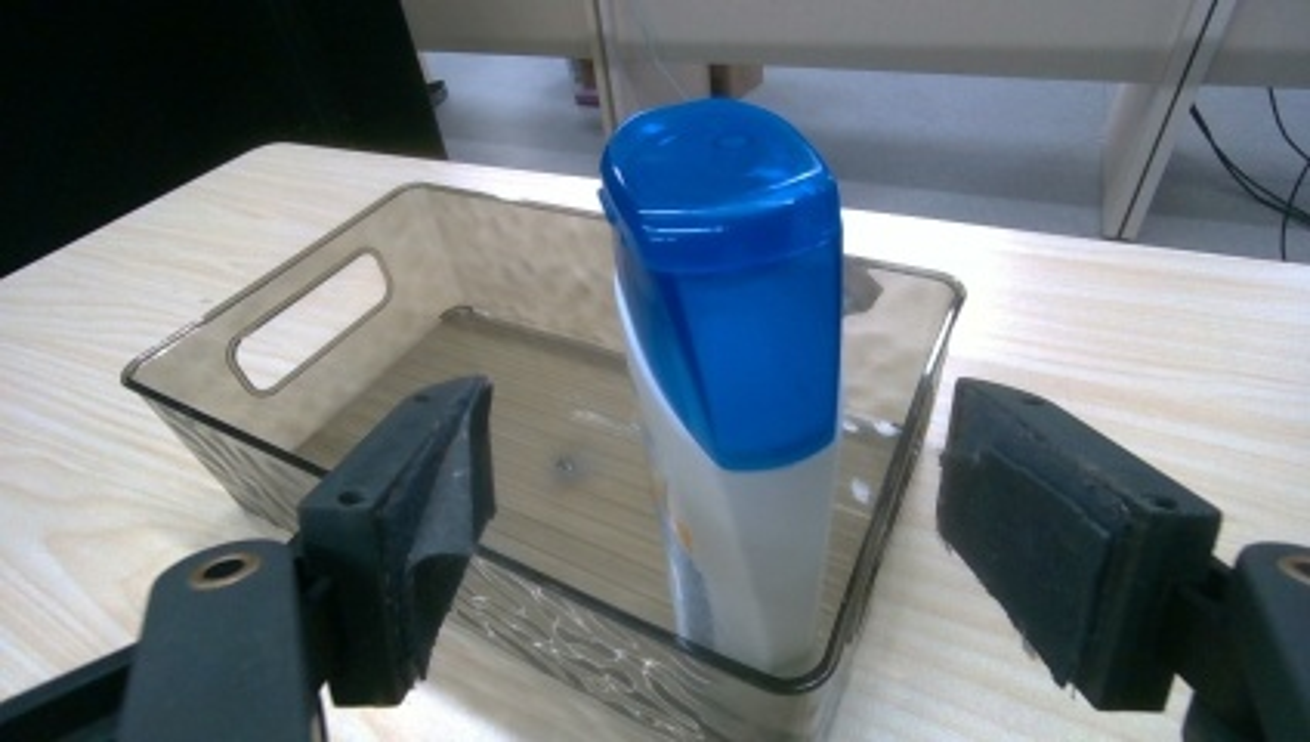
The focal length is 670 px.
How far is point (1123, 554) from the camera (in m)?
0.067
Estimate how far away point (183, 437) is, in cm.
24.8
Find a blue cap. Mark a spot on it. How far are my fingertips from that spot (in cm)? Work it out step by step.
Where the fingertips would meet: pixel (707, 410), depth ≈ 11.2 cm
Blue cap: pixel (721, 187), depth ≈ 9.4 cm
Ahead = object depth - fingertip depth = 9.4 - 11.2 = -1.8 cm
Right of the fingertips ≈ 0.1 cm
Down from the fingertips ≈ -3.2 cm
Distance = √(ahead² + right² + down²) = √((-1.8)² + 0.1² + (-3.2)²) = 3.7 cm
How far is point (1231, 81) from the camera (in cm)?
119.8
